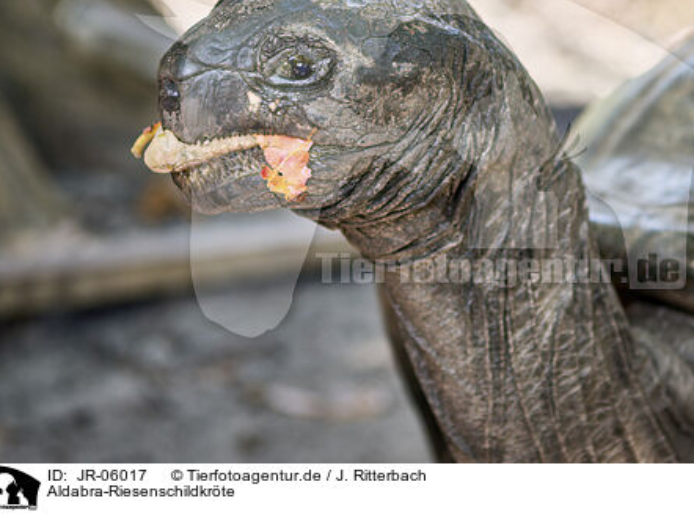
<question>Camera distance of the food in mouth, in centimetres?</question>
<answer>55.3cm from the camera.</answer>
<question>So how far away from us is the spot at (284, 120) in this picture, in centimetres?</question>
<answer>54.5cm or so.</answer>
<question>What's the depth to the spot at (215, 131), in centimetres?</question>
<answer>Estimated at 54.4cm.</answer>
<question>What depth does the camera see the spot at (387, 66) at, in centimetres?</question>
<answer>The spot at (387, 66) sits about 54.9cm away.</answer>
